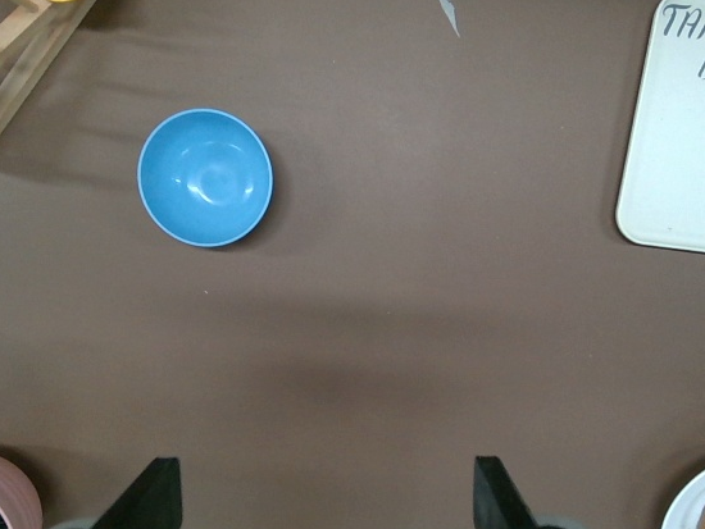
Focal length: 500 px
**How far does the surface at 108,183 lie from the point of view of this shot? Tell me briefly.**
The camera sees the surface at 108,183 at a depth of 55.1 cm.

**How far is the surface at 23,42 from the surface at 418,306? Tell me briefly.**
The surface at 23,42 and the surface at 418,306 are 48.0 cm apart.

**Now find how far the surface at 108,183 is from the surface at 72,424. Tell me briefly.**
Taking depth into account, the surface at 72,424 and the surface at 108,183 are 28.9 cm apart.

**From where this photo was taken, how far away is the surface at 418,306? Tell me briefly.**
The z-distance from the camera to the surface at 418,306 is 55.5 cm.

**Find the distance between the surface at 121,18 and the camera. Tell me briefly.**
The estimated depth of the surface at 121,18 from the camera is 53.1 cm.

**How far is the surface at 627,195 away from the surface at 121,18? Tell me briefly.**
The surface at 121,18 lies at a distance from the surface at 627,195 of about 57.1 cm.

